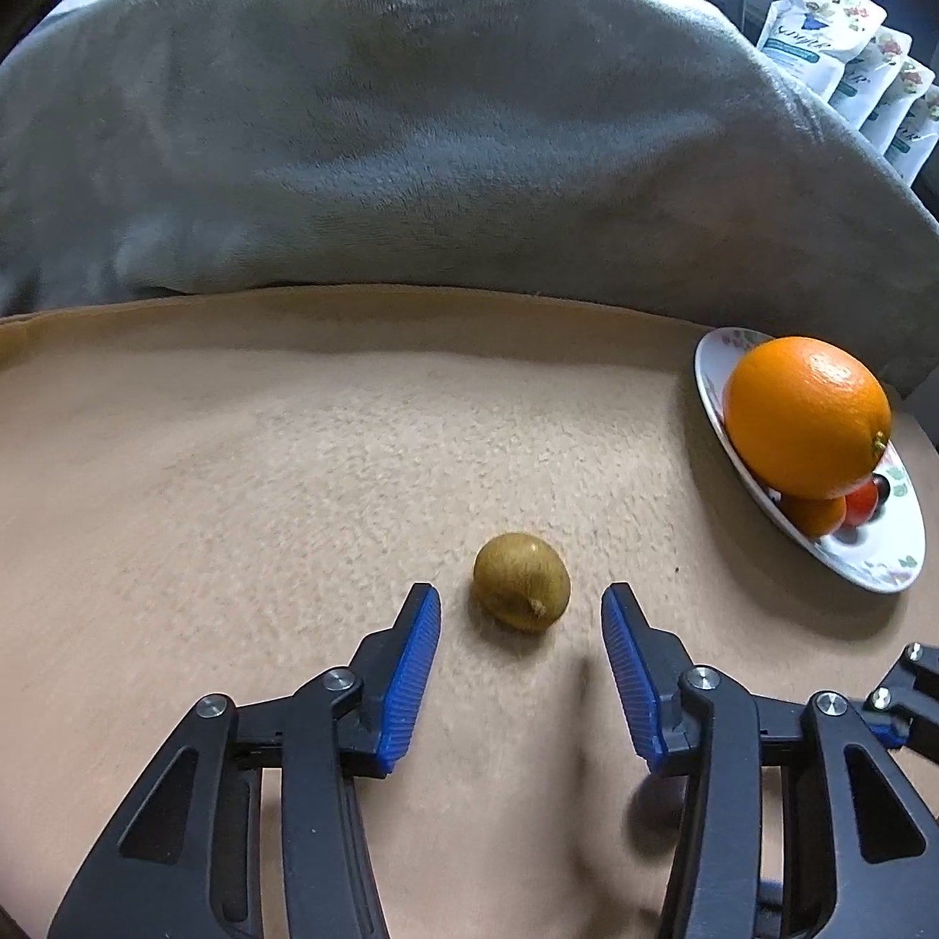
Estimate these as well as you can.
Would you mind estimating how wide the small olive-brown fruit @ (522, 581) is? In inches, please. A rough figure will do.

1 inch.

depth of the grey blanket @ (422, 159)
In inches, please. A rough figure will do.

5 inches.

In this picture, how far from the camera is the tan cloth @ (240, 470)? In inches, please. A rough figure will do.

5 inches.

